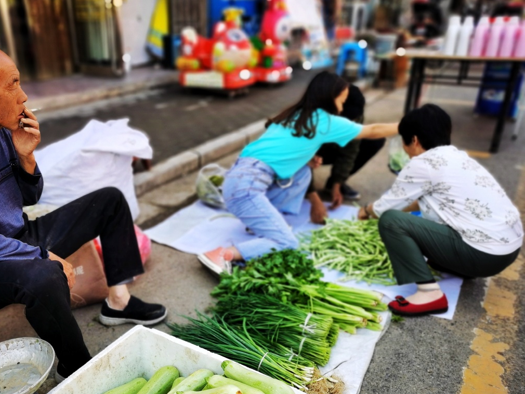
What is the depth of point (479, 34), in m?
3.704
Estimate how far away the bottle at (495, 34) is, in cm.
375.4
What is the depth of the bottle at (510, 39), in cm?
375.4
